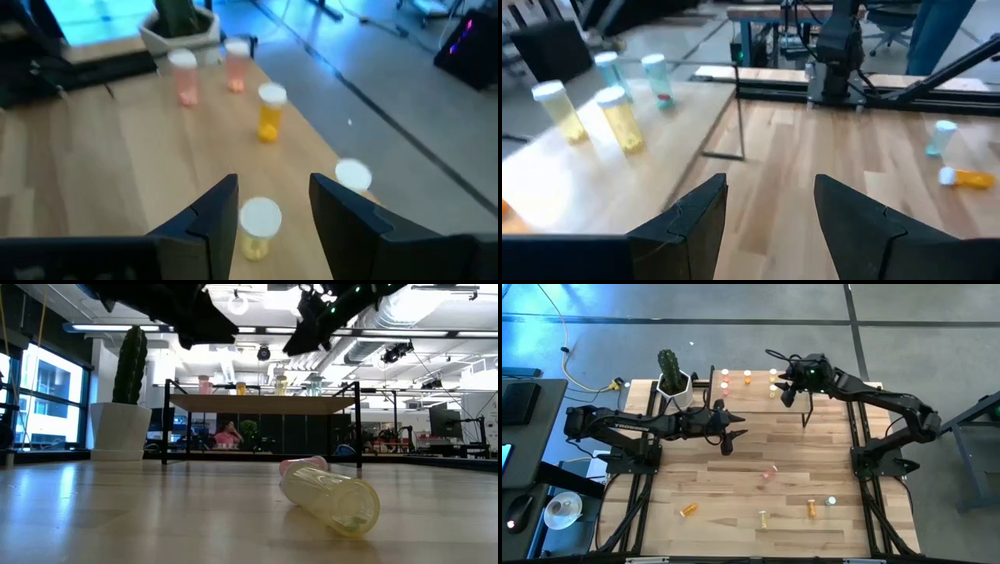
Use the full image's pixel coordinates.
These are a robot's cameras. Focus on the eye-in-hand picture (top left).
**Compute the left/right, up/down and forward/back components of the move to the yellow bottle seen at [257, 226], in the hand frame. Answer in a sentence.**
Shift 0.009 m left, 0.047 m down and 0.029 m forward.

